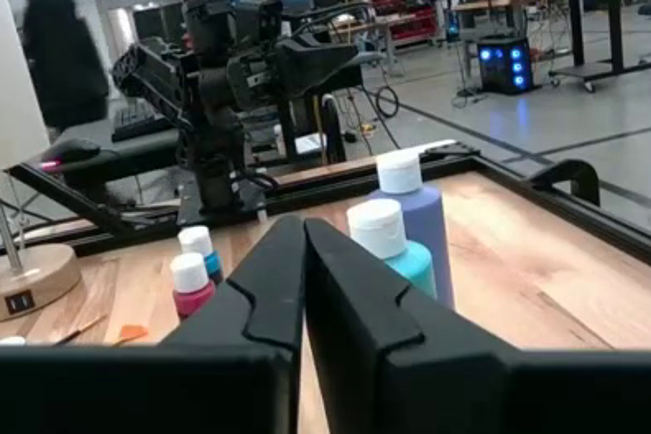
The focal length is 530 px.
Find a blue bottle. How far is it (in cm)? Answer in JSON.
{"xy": [420, 199], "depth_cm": 33.9}
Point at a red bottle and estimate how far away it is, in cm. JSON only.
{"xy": [193, 285], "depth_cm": 40.7}
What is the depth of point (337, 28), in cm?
75.3
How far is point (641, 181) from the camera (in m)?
2.65
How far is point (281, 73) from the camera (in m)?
0.60
